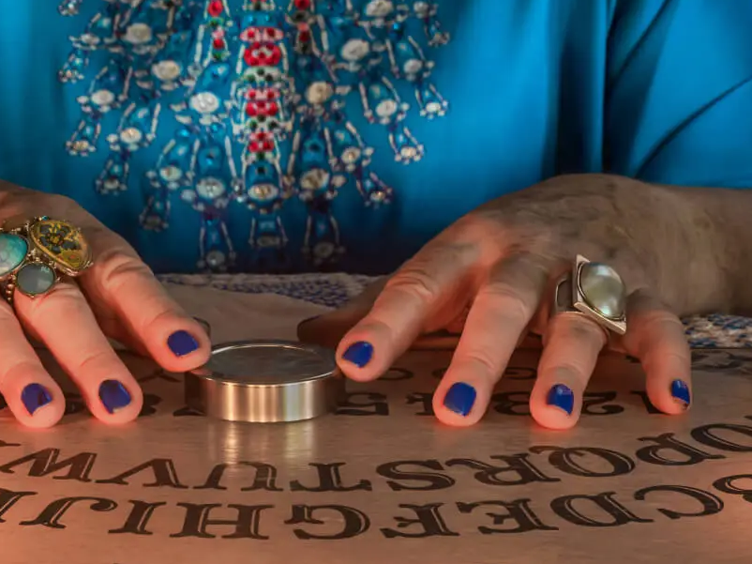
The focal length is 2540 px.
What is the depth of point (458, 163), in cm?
110.7
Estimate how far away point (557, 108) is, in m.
1.125
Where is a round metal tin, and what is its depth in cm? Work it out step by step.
Position in the image: (264, 382)
Endpoints: (184, 386), (342, 380)
Span in the image = sqrt((342 - 184)^2 + (386 - 380)^2) = 158 px
Physical span ≈ 5.1 cm
Distance = focal length * physical span / span in the image = 2540 * 5.1 / 158 = 82.0 cm
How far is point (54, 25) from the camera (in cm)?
109.9
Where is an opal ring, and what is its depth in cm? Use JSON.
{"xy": [30, 255], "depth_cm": 85.0}
